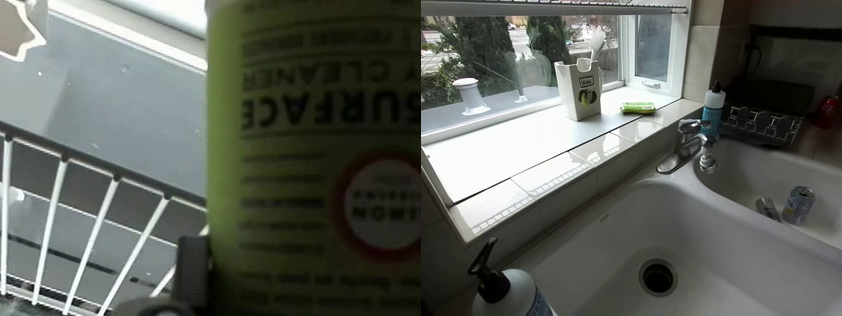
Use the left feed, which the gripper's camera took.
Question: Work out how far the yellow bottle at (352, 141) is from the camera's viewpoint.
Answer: Around 0.129 meters

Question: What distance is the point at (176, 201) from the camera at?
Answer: Around 0.323 meters

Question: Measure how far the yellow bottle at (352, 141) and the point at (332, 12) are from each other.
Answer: Around 0.025 meters

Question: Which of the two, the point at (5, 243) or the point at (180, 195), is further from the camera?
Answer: The point at (5, 243)

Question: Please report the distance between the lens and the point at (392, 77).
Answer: Around 0.130 meters

